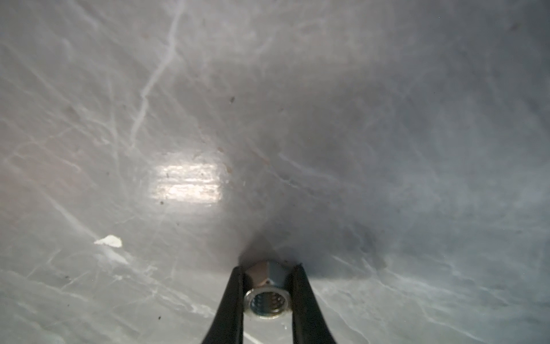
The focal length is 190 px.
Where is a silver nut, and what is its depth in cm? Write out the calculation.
Location: (268, 295)
Edge pixels: (267, 260), (267, 318)
Span in pixels = 318 - 260 = 58 px
True span: about 2.7 cm
Distance from the camera = focal length * true span / span in pixels = 190 * 2.7 / 58 = 8.8 cm
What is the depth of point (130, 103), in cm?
7.2
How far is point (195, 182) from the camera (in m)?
0.083
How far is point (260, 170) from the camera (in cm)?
8.0
